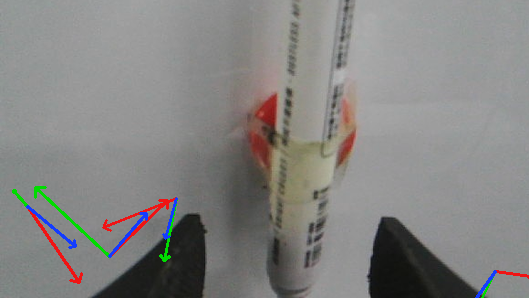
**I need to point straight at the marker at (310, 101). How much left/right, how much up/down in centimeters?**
right: 0.4 centimeters, then up: 4.1 centimeters

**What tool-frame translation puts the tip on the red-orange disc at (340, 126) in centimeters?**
right: 1.2 centimeters, then up: 3.2 centimeters, then forward: 0.3 centimeters

